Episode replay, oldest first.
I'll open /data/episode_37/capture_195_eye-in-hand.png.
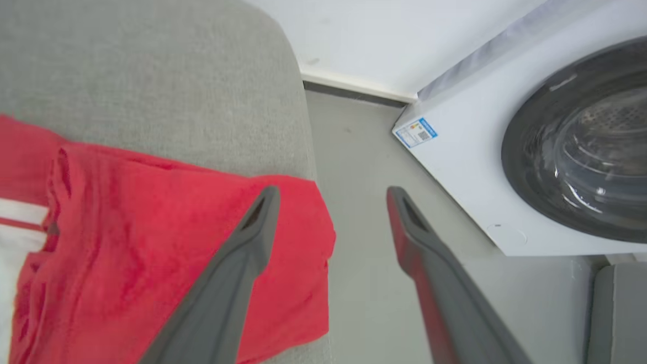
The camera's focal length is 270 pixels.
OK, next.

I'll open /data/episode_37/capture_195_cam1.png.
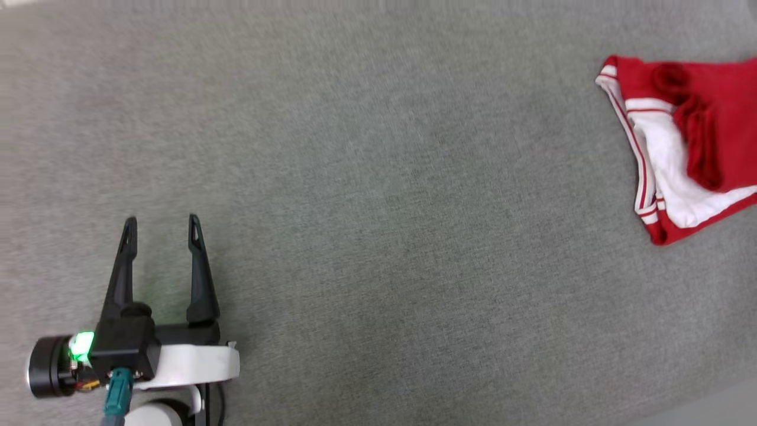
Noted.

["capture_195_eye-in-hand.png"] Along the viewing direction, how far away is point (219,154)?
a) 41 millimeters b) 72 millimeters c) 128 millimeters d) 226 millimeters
d
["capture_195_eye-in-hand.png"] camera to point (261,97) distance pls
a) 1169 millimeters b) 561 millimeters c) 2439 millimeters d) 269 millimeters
d
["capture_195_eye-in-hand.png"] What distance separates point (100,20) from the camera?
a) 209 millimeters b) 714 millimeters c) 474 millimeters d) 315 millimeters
a
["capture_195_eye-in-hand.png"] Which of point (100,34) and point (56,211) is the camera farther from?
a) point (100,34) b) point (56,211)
a
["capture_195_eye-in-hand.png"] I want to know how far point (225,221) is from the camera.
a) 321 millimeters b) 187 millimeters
b
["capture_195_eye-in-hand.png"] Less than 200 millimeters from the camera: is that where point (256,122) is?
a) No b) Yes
a
